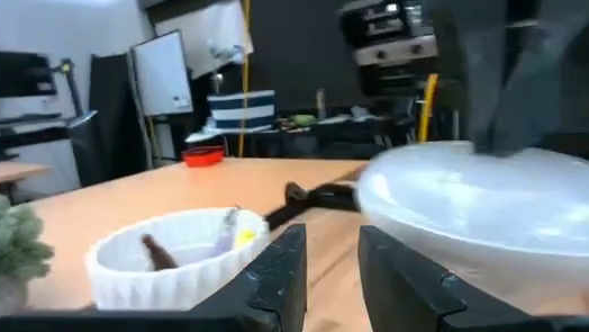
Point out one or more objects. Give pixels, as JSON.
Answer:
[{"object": "dome", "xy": [491, 221]}]

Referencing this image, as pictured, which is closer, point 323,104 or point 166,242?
point 166,242

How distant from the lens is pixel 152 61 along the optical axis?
12.831 feet

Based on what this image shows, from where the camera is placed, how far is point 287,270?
0.242 ft

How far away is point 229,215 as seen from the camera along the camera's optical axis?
25.6 cm

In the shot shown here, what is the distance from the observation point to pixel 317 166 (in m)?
1.07

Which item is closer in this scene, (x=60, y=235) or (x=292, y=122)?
(x=60, y=235)

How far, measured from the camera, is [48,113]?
2.94 m

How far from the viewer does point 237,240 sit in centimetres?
24.2

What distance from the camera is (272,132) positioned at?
7.551ft

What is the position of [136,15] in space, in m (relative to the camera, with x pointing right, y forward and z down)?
(-1.734, 4.020, -1.652)

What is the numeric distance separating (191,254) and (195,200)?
544 millimetres

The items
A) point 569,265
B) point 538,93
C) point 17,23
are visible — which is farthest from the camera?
point 17,23

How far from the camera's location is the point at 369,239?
93 millimetres

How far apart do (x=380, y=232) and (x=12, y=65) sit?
3482 millimetres

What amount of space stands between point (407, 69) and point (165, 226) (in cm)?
22.6

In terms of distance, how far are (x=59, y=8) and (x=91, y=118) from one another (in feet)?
8.72

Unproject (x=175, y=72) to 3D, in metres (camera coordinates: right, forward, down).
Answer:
(-1.246, 3.842, -0.977)
